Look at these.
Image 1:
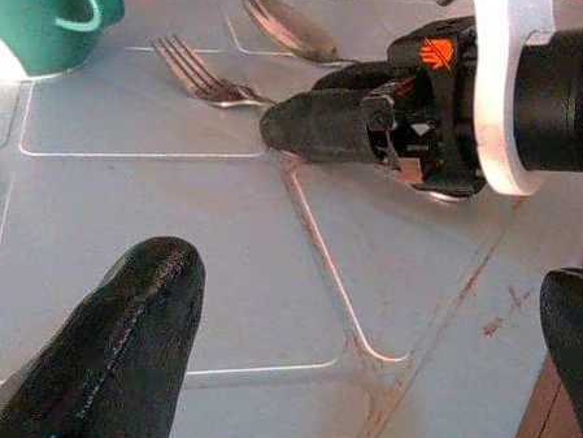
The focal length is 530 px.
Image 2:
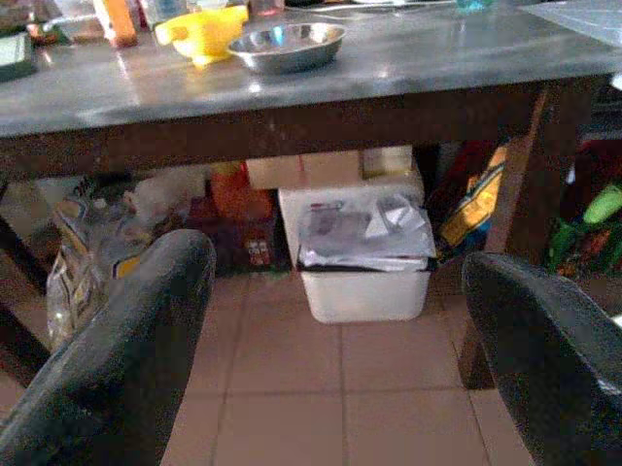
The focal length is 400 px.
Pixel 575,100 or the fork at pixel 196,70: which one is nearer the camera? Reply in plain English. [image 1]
Pixel 575,100, it seems.
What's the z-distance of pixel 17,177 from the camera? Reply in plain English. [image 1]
Estimated at 9in.
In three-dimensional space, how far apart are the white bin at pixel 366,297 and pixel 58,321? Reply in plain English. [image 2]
Estimated: 34in.
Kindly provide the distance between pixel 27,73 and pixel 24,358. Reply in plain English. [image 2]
~24in
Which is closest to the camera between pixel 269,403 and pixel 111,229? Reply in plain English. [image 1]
That's pixel 269,403.
